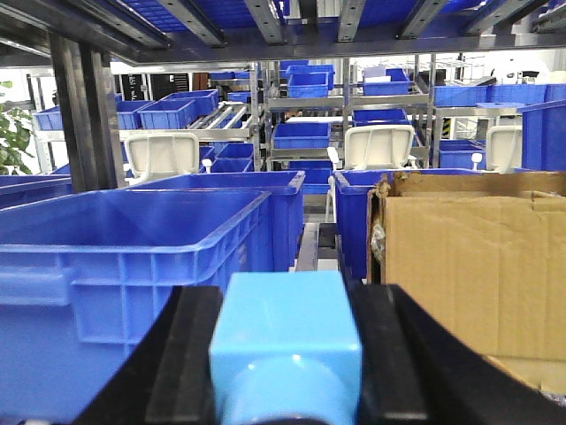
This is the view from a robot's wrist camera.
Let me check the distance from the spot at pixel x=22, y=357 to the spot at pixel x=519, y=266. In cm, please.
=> 46.2 cm.
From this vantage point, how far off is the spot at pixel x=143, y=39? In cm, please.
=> 94.8 cm.
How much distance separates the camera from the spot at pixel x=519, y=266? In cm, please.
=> 42.0 cm.
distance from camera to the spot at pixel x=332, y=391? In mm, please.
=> 85 mm.
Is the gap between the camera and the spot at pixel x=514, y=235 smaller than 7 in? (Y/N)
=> N.
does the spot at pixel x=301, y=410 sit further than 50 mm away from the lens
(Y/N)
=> Y.
